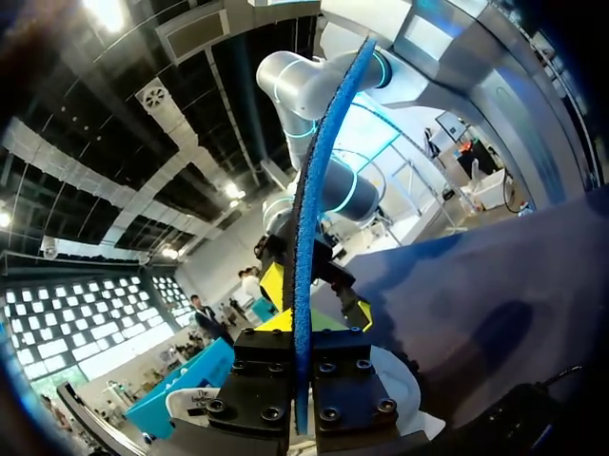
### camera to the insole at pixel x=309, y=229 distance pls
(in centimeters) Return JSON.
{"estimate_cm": 7}

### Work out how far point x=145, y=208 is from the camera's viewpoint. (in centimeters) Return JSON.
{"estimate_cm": 431}

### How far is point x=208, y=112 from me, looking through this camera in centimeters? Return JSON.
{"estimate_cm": 384}

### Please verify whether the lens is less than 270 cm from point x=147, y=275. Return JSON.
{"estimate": false}

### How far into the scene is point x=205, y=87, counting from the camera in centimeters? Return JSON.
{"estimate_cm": 319}

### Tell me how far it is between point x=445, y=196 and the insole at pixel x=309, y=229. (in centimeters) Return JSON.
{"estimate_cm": 357}

